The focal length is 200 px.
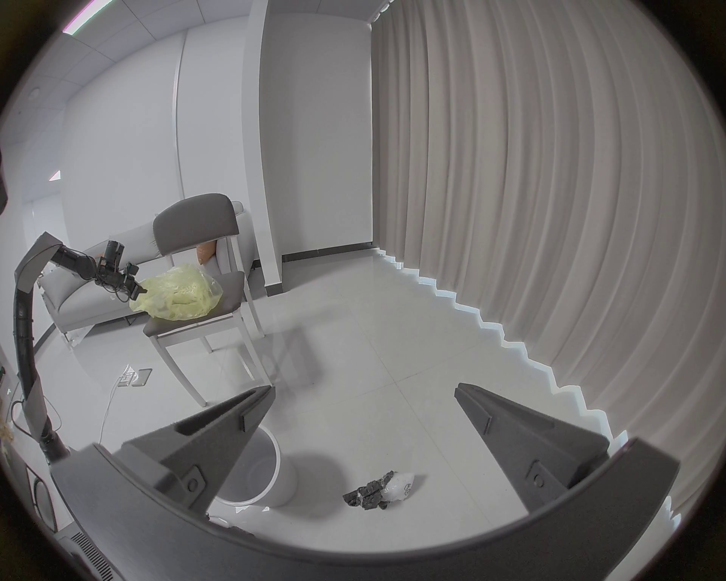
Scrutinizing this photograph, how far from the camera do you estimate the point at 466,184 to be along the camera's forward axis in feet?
3.46

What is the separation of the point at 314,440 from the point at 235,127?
2448 millimetres

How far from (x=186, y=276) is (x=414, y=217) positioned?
1.58 meters

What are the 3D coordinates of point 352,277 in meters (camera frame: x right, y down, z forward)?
(-0.093, -0.118, 1.760)

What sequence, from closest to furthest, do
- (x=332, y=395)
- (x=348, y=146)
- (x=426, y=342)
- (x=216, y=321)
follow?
1. (x=216, y=321)
2. (x=332, y=395)
3. (x=426, y=342)
4. (x=348, y=146)

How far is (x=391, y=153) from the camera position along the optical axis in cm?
162.3

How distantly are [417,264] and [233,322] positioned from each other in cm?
150.9

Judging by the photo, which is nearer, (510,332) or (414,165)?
(510,332)

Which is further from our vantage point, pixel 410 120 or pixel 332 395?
pixel 410 120

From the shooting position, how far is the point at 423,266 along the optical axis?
160.9 cm

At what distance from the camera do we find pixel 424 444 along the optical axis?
55.6 cm

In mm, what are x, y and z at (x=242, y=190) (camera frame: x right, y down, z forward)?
(-1189, -989, 1640)

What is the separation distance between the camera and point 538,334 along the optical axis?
771mm

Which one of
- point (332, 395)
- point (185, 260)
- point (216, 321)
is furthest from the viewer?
point (185, 260)

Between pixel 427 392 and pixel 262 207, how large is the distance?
57.51 inches

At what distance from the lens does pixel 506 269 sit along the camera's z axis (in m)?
0.91

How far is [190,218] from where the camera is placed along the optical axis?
64.7 centimetres

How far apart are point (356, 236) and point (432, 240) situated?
43.52 inches

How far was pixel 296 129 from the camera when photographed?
1.57m

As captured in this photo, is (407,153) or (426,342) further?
(407,153)

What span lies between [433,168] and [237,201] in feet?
5.98

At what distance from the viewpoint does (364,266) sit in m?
1.99

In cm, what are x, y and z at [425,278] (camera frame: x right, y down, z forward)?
(53.7, -10.6, 163.1)
